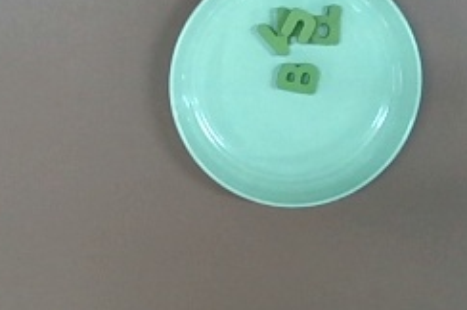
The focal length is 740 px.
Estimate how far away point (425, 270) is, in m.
0.637
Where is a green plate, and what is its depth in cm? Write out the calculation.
Position in the image: (280, 146)
Edges: (171, 82), (420, 82)
Size in the image = 420 − 171 = 249 px
True size ≈ 19.8 cm
Distance = focal length × true size / size in the image = 740 × 19.8 / 249 = 58.8 cm
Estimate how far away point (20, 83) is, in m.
0.623
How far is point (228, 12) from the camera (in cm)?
59.9
